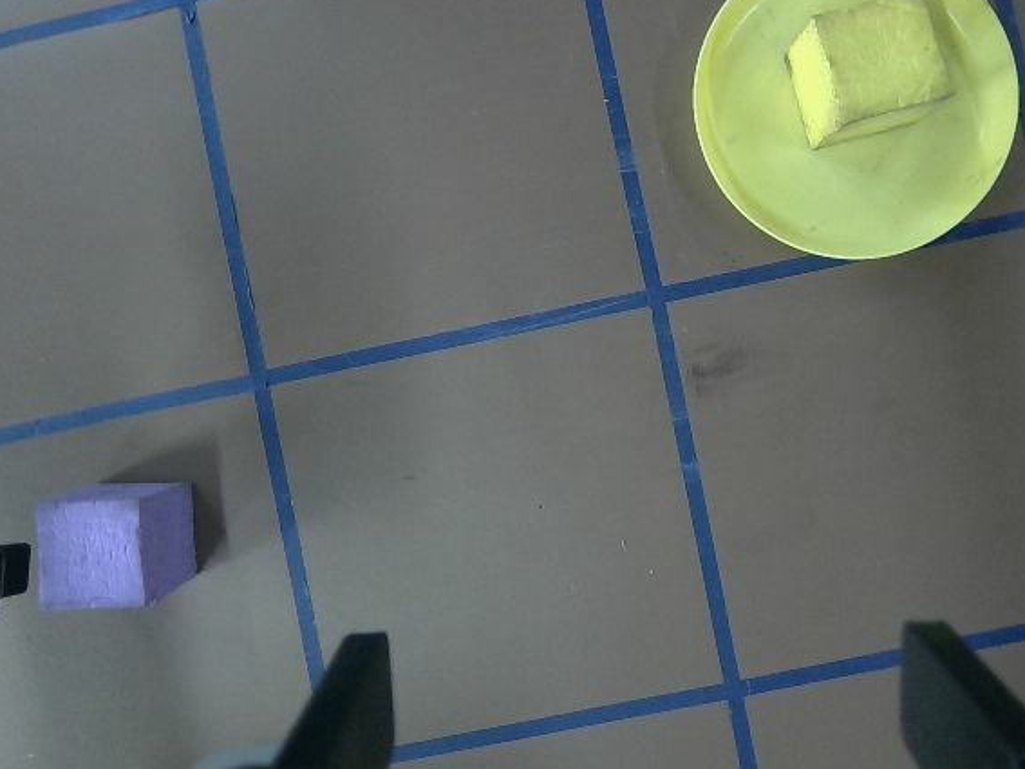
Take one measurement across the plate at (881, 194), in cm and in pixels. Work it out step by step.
Physical span ≈ 18.7 cm
Opposite edges: (693, 97), (1016, 97)
Span in pixels = 1016 - 693 = 323 px
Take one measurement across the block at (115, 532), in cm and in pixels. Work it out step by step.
Physical span ≈ 6.7 cm
Opposite edges: (114, 486), (118, 607)
Span in pixels = √((118 - 114)² + (607 - 486)²) = 121 px
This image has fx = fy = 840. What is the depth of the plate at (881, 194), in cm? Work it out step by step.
Depth = focal length × physical span / span in pixels = 840 × 18.7 / 323 = 48.6 cm
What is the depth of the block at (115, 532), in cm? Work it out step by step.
Depth = focal length × physical span / span in pixels = 840 × 6.7 / 121 = 46.5 cm
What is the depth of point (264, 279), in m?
0.506
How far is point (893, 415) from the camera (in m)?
0.499
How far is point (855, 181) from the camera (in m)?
0.495
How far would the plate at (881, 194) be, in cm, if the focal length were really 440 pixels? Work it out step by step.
Depth = focal length × physical span / span in pixels = 440 × 18.7 / 323 = 25.5 cm
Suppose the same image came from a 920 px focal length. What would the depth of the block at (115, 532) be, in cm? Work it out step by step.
Depth = focal length × physical span / span in pixels = 920 × 6.7 / 121 = 50.9 cm
